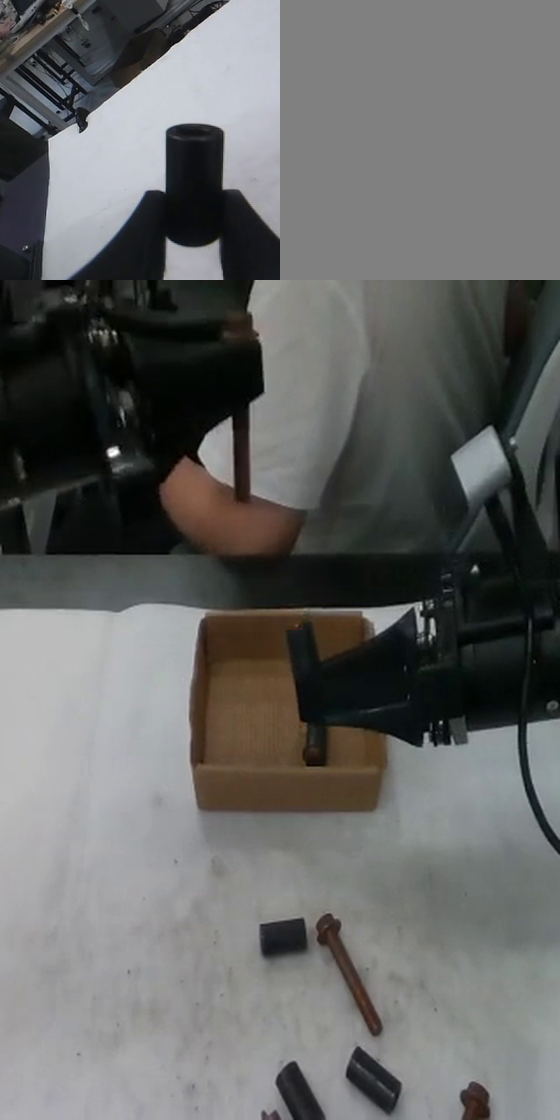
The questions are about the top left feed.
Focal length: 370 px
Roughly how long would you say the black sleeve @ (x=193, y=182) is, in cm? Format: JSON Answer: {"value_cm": 3.6}
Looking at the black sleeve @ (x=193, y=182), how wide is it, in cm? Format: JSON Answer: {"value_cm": 1.7}
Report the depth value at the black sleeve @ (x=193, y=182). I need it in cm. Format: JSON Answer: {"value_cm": 10.5}
